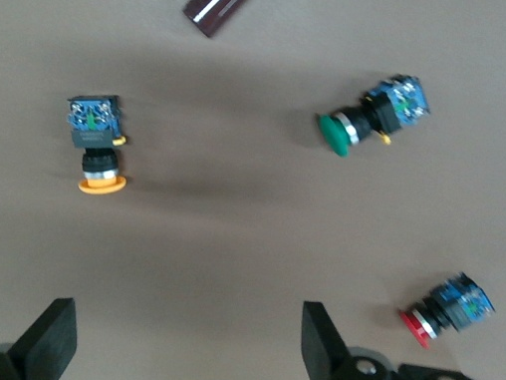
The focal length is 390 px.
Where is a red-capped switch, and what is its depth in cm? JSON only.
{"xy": [446, 311], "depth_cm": 37.1}
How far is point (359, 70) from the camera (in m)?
0.317
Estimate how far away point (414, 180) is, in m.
0.351
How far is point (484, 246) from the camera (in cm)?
37.6
